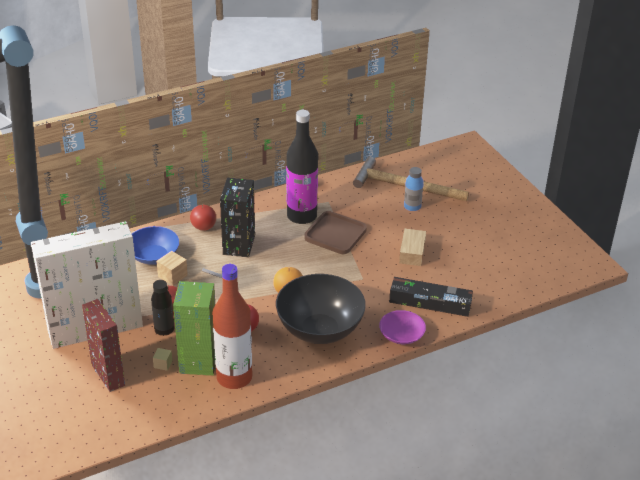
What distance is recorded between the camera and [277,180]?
3.267 meters

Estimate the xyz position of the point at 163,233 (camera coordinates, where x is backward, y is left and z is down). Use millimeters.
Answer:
(-2691, 377, -16)

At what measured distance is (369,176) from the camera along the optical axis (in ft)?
9.538

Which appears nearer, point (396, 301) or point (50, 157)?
point (396, 301)

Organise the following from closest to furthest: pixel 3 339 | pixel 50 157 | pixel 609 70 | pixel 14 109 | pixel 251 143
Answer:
1. pixel 14 109
2. pixel 3 339
3. pixel 50 157
4. pixel 251 143
5. pixel 609 70

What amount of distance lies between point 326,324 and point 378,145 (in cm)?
101.4

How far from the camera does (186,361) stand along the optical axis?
7.698 feet

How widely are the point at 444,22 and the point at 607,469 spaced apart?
274.5 centimetres

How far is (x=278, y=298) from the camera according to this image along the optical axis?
8.056 ft

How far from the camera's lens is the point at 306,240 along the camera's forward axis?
271.7 centimetres

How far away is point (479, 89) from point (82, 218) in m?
2.451

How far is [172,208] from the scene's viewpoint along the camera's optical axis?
314.7 cm

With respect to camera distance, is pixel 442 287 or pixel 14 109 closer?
pixel 14 109

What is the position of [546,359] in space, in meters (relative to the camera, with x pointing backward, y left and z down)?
(-3.688, -0.747, 0.394)

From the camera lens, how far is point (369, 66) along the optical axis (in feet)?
10.414

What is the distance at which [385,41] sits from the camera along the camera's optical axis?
3.147 m

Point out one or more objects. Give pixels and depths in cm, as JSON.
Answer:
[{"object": "bowl", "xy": [402, 327], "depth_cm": 248.7}]

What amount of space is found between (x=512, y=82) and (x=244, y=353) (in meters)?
3.069
